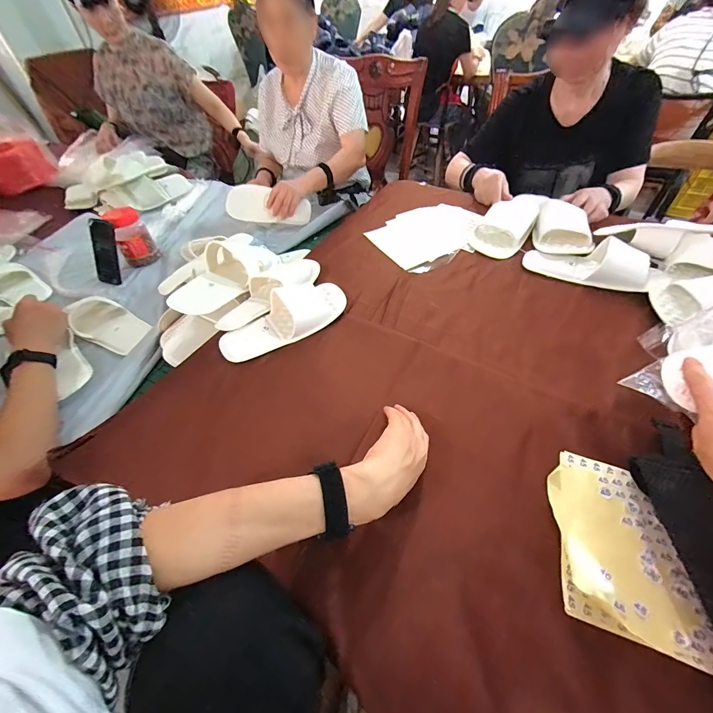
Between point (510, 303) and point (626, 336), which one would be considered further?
point (510, 303)

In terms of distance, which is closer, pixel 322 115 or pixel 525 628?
pixel 525 628

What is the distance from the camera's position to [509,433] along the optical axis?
42.5cm

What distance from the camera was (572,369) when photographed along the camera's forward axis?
1.595 feet

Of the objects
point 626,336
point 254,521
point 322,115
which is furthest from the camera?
point 322,115

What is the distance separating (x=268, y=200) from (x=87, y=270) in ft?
1.73

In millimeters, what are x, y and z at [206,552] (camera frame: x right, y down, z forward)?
(-107, 140, 236)

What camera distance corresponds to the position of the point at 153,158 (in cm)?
117.3

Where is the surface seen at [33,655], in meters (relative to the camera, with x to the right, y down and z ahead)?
(-0.168, 0.156, 0.172)

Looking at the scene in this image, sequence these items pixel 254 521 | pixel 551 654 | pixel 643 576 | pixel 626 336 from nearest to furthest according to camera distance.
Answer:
pixel 254 521, pixel 551 654, pixel 643 576, pixel 626 336

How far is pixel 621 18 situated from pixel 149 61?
164.4 centimetres

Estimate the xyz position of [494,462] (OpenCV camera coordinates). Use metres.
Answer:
(0.167, 0.129, 0.401)

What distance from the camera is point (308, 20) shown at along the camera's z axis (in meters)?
0.93

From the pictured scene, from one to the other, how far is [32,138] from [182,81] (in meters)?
0.64

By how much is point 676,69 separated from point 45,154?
8.565 ft

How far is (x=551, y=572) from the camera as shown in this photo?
328mm

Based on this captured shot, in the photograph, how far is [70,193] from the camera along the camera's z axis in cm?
115.8

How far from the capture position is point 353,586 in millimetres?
326

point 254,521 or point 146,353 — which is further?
point 146,353

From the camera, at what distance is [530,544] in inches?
13.54

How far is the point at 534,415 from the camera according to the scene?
440mm

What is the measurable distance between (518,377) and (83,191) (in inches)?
58.84

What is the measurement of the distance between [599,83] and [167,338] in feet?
3.92
